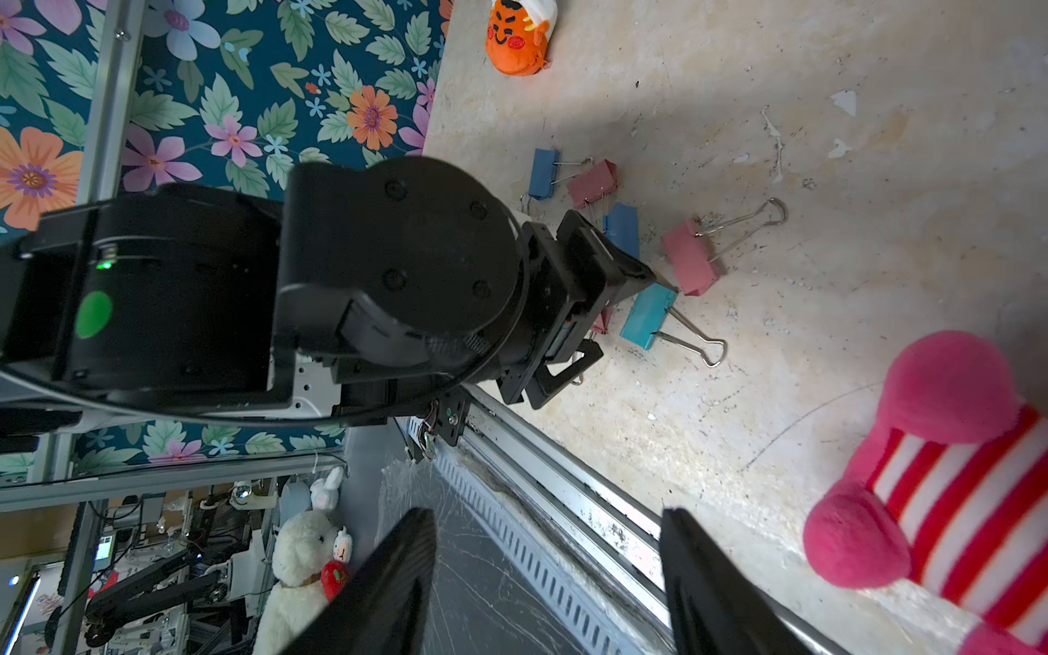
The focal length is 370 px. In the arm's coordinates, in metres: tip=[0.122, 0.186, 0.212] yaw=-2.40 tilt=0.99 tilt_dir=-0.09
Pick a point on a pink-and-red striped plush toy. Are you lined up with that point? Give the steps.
Pink-and-red striped plush toy: pixel (933, 512)
Going straight down, the gripper lands at: (775, 454)
Error right in the image ≈ 0.070 m
Error up in the image ≈ -0.010 m
Image right, in the arm's axes = (cos(yaw), sin(yaw)) = (cos(-2.40), sin(-2.40)) = (-0.737, -0.675)
Image up, in the arm's axes = (-sin(yaw), cos(yaw)) = (0.675, -0.737)
Move = error right × image right + error up × image up = 0.070 × (-0.737, -0.675) + (-0.010) × (0.675, -0.737) = (-0.058, -0.040) m
New position = tip + move = (0.122, 0.186) + (-0.058, -0.040) = (0.064, 0.146) m
Distance to move = √((-0.058)² + (-0.040)²) = 0.070 m
Lined up (within 0.02 m)? 0.070 ≥ 0.02, so no
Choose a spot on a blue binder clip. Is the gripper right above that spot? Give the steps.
Blue binder clip: pixel (642, 328)
Going straight down, the gripper lands at: (775, 454)
Error right in the image ≈ -0.079 m
Error up in the image ≈ 0.084 m
Image right, in the arm's axes = (cos(yaw), sin(yaw)) = (cos(-2.40), sin(-2.40)) = (-0.737, -0.675)
Image up, in the arm's axes = (-sin(yaw), cos(yaw)) = (0.675, -0.737)
Move = error right × image right + error up × image up = -0.079 × (-0.737, -0.675) + 0.084 × (0.675, -0.737) = (0.115, -0.009) m
New position = tip + move = (0.122, 0.186) + (0.115, -0.009) = (0.237, 0.177) m
Distance to move = √(0.115² + (-0.009)²) = 0.115 m
Lined up (within 0.02 m)? 0.115 ≥ 0.02, so no
